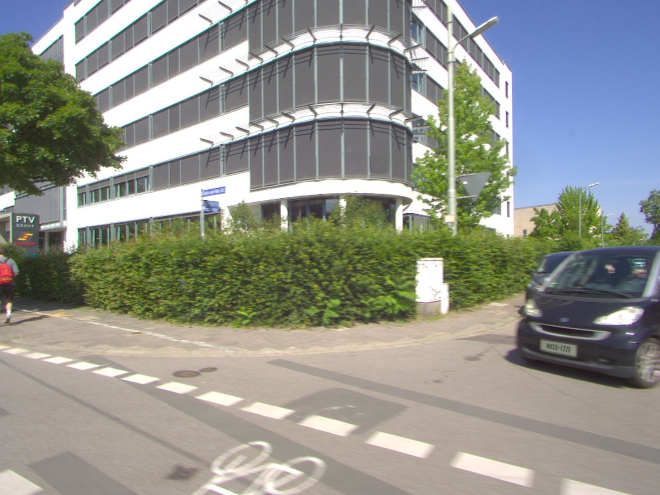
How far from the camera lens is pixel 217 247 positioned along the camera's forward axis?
29.5ft

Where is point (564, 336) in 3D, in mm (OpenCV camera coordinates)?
(2803, 1021, 5058)

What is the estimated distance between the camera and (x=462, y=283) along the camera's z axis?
10.8 m

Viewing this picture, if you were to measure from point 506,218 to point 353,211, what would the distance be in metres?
35.5

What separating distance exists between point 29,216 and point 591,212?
241ft

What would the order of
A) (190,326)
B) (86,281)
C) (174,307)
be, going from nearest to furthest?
(190,326) < (174,307) < (86,281)

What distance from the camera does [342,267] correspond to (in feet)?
28.1

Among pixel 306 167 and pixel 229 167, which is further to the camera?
pixel 229 167

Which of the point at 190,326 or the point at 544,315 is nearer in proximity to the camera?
the point at 544,315

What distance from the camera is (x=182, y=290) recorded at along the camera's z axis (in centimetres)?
930

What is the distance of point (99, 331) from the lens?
845cm

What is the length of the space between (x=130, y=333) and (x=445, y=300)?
718 cm

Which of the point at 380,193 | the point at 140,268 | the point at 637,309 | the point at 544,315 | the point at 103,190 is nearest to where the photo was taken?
the point at 637,309

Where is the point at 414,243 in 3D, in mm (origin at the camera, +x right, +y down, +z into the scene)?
(1937, -80, 9631)

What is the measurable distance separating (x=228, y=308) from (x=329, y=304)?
2.26 m

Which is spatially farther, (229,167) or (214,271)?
(229,167)

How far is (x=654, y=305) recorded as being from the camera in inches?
186

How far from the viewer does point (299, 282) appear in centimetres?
858

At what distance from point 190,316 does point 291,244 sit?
288cm

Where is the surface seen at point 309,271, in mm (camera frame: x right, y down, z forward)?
(-436, 479, 8526)

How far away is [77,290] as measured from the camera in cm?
1293

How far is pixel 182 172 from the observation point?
2339 centimetres

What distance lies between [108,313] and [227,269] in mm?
4499
